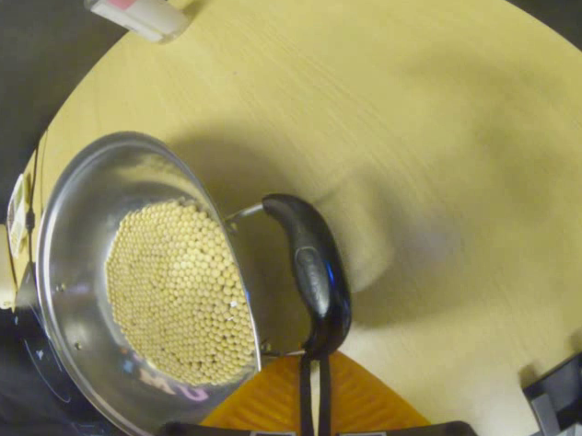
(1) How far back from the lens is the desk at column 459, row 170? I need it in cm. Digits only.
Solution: 16.6
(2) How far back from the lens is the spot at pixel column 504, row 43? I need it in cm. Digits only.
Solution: 15.3
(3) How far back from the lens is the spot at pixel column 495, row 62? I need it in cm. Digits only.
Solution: 15.7
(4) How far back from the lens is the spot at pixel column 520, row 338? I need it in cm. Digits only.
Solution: 13.7
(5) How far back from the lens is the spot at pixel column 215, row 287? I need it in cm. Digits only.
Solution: 22.6
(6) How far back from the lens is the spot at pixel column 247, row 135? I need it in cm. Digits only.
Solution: 23.1
